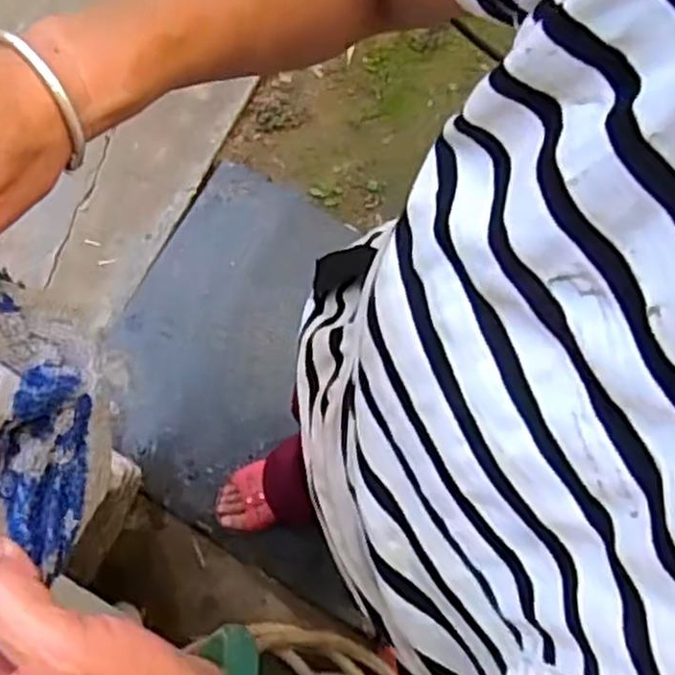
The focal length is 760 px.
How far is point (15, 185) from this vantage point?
0.790 ft

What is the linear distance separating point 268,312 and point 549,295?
1.199 meters

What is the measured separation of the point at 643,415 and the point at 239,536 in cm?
115.8

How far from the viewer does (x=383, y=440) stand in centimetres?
35.7

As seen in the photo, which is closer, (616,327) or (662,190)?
(662,190)

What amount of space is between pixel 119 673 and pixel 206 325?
1.189m

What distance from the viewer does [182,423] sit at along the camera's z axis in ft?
4.440

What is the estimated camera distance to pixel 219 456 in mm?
1365

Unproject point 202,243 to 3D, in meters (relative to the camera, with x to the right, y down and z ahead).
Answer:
(-0.261, -0.181, 1.415)

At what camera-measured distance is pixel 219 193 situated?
1428mm

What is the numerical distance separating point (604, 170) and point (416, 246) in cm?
9.3

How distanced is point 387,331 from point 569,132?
115 millimetres

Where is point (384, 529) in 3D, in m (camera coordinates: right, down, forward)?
(0.018, 0.085, 0.378)

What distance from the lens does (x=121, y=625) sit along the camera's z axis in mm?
250

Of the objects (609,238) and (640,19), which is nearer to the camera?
(640,19)

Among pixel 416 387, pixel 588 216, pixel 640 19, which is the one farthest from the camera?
pixel 416 387

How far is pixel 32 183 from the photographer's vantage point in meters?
0.247

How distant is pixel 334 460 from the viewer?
0.460 m

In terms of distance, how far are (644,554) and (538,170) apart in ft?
0.391

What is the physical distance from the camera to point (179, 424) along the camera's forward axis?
135.0 centimetres

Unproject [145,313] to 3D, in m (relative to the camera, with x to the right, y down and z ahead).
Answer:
(-0.359, -0.046, 1.373)

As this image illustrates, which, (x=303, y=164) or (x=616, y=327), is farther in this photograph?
(x=303, y=164)

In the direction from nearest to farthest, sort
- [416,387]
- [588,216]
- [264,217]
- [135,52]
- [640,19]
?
1. [640,19]
2. [588,216]
3. [135,52]
4. [416,387]
5. [264,217]
